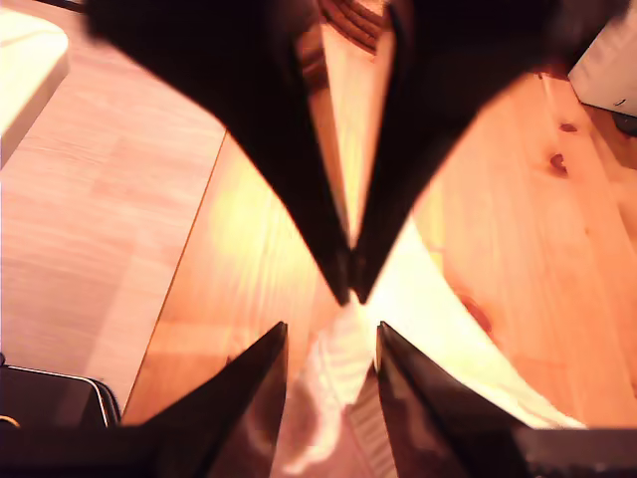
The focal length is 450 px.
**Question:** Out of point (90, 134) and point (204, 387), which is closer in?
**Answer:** Point (204, 387)

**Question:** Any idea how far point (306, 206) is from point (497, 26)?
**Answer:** About 51 millimetres

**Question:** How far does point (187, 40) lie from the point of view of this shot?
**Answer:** About 66 millimetres

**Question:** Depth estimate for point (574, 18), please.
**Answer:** About 61 millimetres

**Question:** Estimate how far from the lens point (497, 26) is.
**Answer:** About 61 millimetres

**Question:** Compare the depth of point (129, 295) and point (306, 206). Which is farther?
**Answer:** Point (129, 295)

